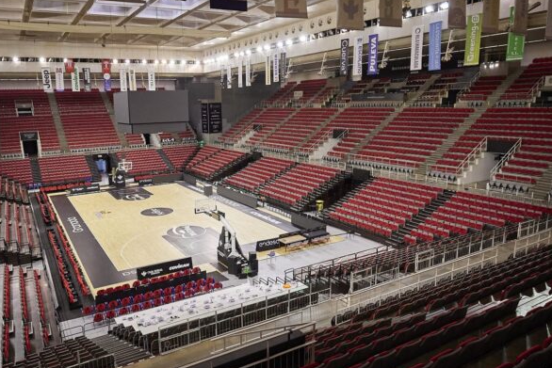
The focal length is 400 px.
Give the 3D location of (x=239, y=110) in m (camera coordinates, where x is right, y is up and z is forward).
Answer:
(-3.55, 6.84, 36.77)

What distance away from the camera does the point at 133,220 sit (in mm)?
19966

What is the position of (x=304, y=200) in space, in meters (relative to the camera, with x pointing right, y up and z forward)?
(1.34, -0.85, 21.47)

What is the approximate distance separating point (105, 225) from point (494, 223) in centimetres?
1642

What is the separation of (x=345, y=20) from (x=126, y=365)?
7.12 meters

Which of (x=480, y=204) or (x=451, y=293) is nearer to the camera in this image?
(x=451, y=293)

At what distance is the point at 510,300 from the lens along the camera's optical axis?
6904 millimetres

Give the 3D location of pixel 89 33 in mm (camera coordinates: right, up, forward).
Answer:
(-10707, 8648, 21473)

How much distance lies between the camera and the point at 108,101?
35.9 metres

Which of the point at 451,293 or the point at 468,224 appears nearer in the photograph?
the point at 451,293

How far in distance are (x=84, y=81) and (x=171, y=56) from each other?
23.0 ft

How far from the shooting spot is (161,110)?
1771 centimetres

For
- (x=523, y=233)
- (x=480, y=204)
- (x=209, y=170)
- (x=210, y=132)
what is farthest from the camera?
(x=210, y=132)

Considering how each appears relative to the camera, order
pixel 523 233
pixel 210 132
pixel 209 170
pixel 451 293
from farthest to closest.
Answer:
pixel 210 132 > pixel 209 170 > pixel 523 233 > pixel 451 293

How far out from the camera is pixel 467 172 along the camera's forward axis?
18.8 m

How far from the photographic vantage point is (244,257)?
14.4 m

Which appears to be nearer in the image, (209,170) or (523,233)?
(523,233)

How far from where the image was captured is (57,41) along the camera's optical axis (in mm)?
25357

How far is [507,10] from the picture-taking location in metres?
15.7

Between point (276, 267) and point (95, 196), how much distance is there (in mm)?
15740

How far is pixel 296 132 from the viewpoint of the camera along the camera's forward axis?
29.2 m

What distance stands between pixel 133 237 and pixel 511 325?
594 inches

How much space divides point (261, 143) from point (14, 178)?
693 inches
